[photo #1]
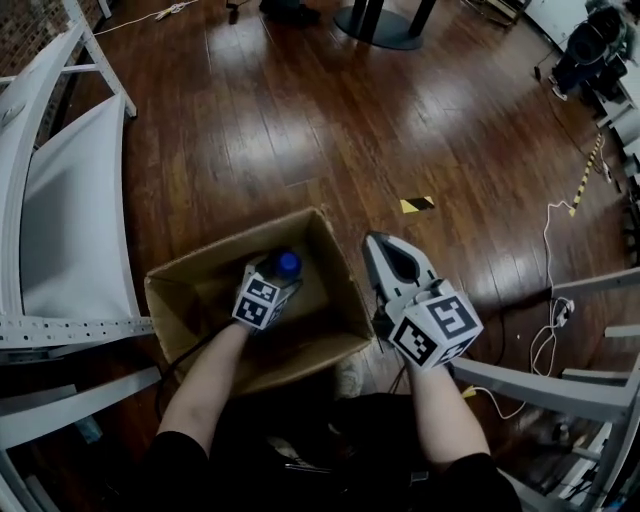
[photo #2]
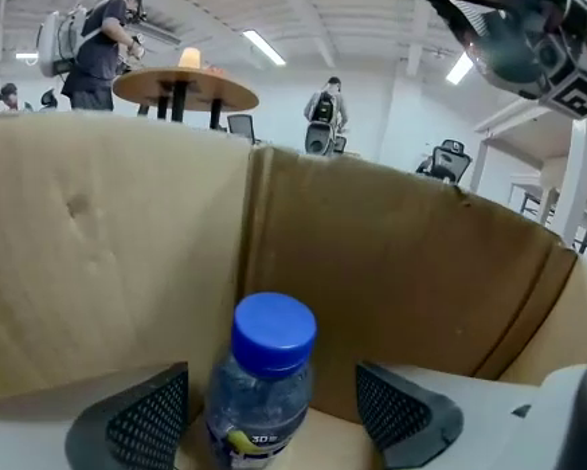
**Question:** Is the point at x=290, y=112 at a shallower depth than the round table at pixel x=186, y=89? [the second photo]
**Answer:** no

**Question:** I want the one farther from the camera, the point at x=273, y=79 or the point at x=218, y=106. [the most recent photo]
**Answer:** the point at x=273, y=79

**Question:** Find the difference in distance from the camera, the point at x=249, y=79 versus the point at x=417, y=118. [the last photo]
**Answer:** 2.3 feet

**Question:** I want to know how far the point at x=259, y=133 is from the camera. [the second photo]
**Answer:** 14.4 feet

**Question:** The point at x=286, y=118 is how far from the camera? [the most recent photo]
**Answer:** 13.8 feet

